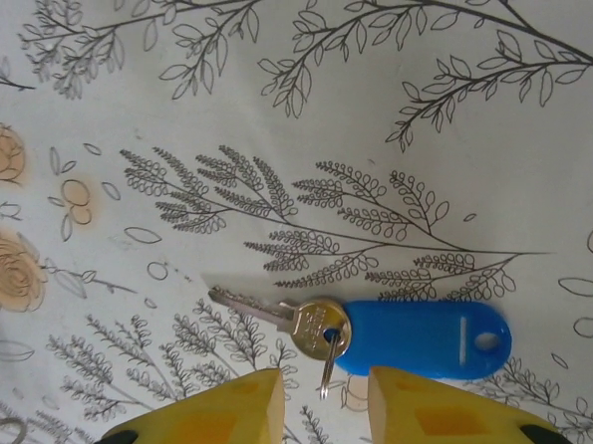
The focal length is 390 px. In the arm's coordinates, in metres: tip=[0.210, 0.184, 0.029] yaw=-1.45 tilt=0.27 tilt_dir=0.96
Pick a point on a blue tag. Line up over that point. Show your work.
Blue tag: pixel (429, 343)
Going straight down, the gripper lands at: (337, 352)
Offset right in the picture ≈ 0.024 m
Offset up in the picture ≈ 0.004 m
Picture right, in the arm's axes = (cos(yaw), sin(yaw)) = (cos(-1.45), sin(-1.45)) = (0.121, -0.993)
Picture up, in the arm's axes = (-sin(yaw), cos(yaw)) = (0.993, 0.121)
Move = offset right × picture right + offset up × picture up = 0.024 × (0.121, -0.993) + 0.004 × (0.993, 0.121) = (0.007, -0.023) m
Target = tip + move = (0.210, 0.184) + (0.007, -0.023) = (0.217, 0.161) m
Distance to move = √(0.007² + (-0.023)²) = 0.024 m
Already lined up (within 0.02 m)? 0.024 ≥ 0.02, so no
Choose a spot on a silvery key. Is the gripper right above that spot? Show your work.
Silvery key: pixel (299, 321)
Going straight down, the gripper lands at: (337, 352)
Offset right in the picture ≈ -0.011 m
Offset up in the picture ≈ 0.008 m
Picture right, in the arm's axes = (cos(yaw), sin(yaw)) = (cos(-1.45), sin(-1.45)) = (0.121, -0.993)
Picture up, in the arm's axes = (-sin(yaw), cos(yaw)) = (0.993, 0.121)
Move = offset right × picture right + offset up × picture up = -0.011 × (0.121, -0.993) + 0.008 × (0.993, 0.121) = (0.007, 0.012) m
Target = tip + move = (0.210, 0.184) + (0.007, 0.012) = (0.217, 0.196) m
Distance to move = √(0.007² + 0.012²) = 0.014 m
Lined up (within 0.02 m)? 0.014 < 0.02, so yes
